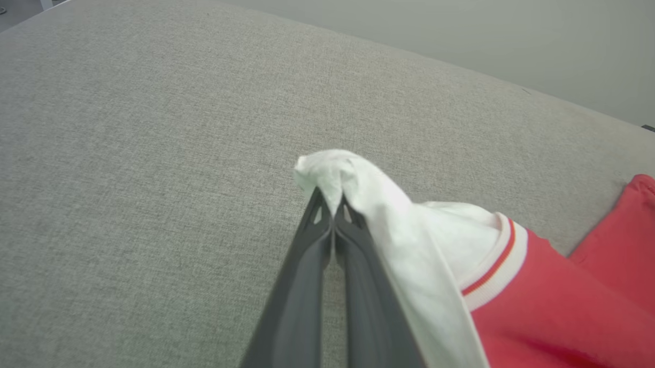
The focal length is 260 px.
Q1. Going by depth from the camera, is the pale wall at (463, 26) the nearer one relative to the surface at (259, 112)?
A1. no

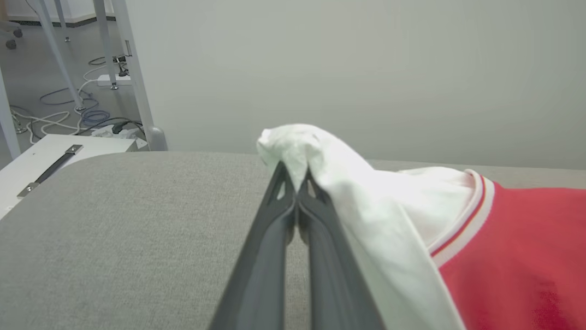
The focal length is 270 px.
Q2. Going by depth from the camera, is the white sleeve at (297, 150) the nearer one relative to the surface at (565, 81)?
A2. yes

